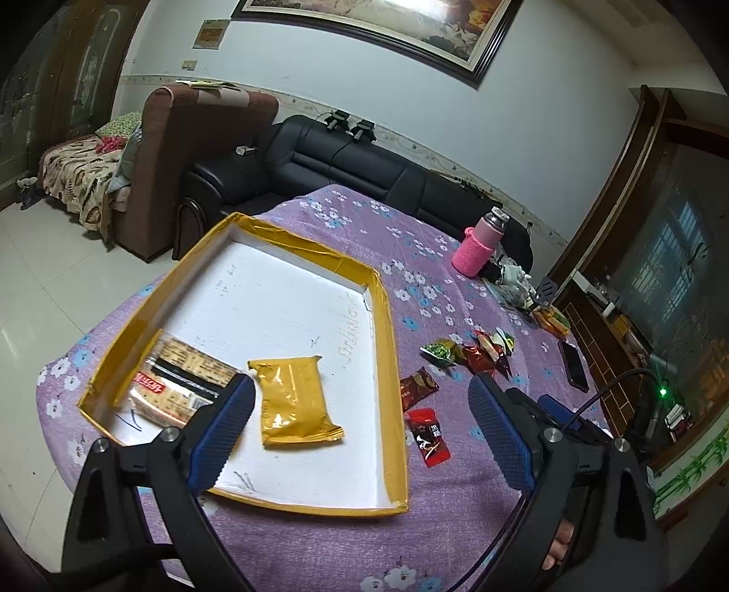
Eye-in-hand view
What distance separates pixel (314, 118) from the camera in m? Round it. Estimated at 1.55 meters.
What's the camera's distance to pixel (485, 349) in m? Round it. Roughly 0.38 meters from the viewpoint.
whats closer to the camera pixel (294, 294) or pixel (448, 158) I'd say pixel (294, 294).
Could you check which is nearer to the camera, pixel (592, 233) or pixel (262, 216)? Pretty sure it's pixel (262, 216).
